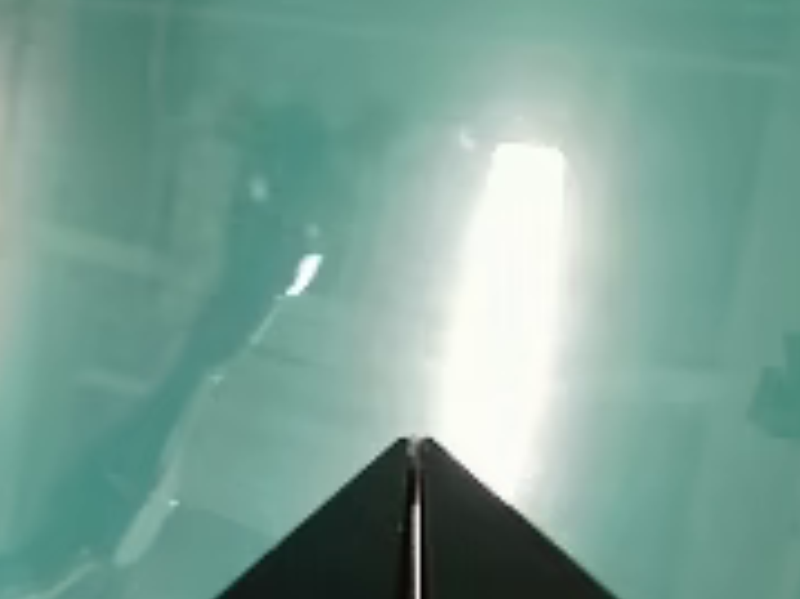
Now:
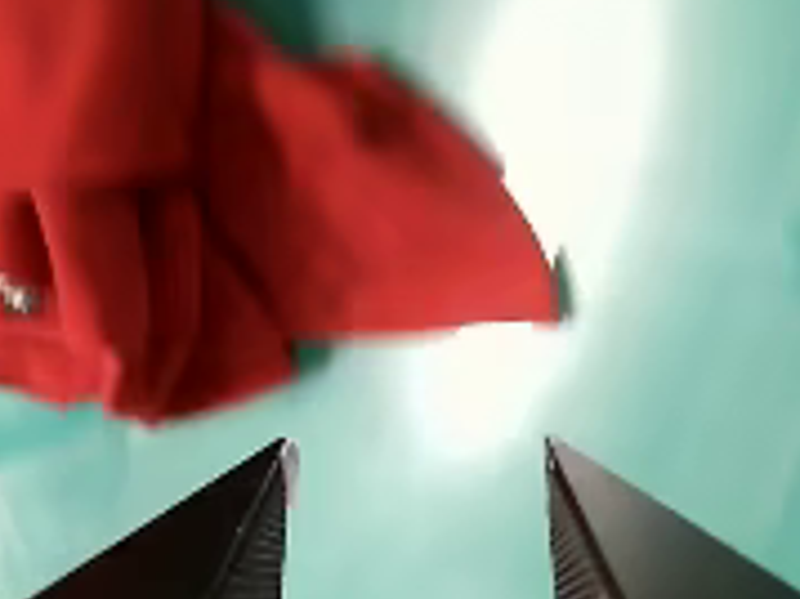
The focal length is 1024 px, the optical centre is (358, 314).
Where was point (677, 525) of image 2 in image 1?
on the gripper
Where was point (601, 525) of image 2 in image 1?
on the gripper
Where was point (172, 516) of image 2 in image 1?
on the gripper
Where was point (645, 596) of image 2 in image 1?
on the gripper
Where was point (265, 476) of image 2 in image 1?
on the gripper
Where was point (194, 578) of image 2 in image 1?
on the gripper
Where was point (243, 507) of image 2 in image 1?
on the gripper
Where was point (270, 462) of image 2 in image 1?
on the gripper
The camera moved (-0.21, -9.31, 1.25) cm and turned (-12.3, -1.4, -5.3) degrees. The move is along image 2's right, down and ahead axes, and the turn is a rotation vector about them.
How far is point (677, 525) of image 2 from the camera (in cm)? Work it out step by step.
Same point in image 1: it moves with the camera, so can't triangulate
Estimated depth ≈ 13.2 cm
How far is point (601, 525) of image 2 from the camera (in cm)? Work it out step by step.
Same point in image 1: it moves with the camera, so can't triangulate
Estimated depth ≈ 13.5 cm
